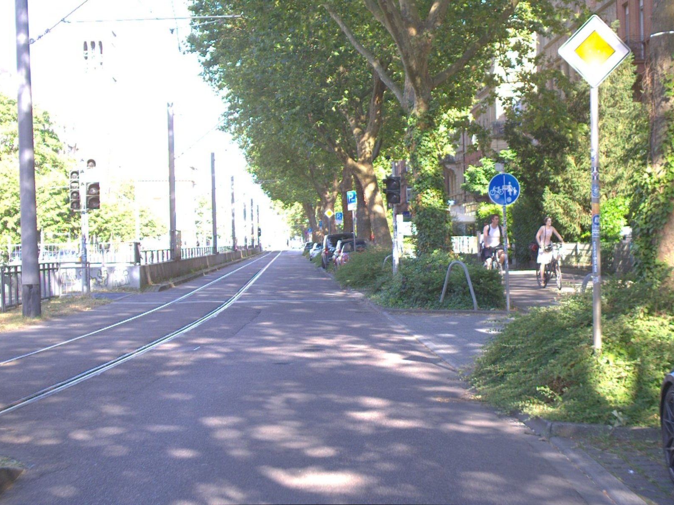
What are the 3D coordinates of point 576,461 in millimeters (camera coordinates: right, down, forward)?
(1659, 1437, 10013)

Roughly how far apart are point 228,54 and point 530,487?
44210 millimetres

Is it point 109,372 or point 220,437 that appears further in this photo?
point 109,372

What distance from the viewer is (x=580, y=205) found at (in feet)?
157

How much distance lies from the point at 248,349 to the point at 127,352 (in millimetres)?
1951

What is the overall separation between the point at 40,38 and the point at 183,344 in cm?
790

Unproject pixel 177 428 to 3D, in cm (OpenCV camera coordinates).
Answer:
(-136, 149, 1234)

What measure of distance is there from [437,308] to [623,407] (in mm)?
17656

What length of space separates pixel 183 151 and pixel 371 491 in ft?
163

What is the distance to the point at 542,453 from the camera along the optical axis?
1041 centimetres

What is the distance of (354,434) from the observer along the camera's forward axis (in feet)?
38.2

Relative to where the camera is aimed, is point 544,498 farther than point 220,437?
No

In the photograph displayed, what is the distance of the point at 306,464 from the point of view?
32.5 ft

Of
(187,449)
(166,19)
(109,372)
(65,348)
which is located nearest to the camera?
(187,449)

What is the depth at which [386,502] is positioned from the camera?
8.55 m

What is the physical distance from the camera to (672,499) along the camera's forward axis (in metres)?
8.62

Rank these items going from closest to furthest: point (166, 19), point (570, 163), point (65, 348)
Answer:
point (65, 348) < point (166, 19) < point (570, 163)

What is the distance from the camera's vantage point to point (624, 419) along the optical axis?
35.0 ft

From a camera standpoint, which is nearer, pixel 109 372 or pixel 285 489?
pixel 285 489

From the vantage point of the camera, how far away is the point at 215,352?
67.4 feet

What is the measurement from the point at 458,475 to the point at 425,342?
12.9 m

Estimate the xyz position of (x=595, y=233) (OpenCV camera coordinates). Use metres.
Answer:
(9.20, -0.68, 51.38)

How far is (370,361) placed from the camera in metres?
18.8
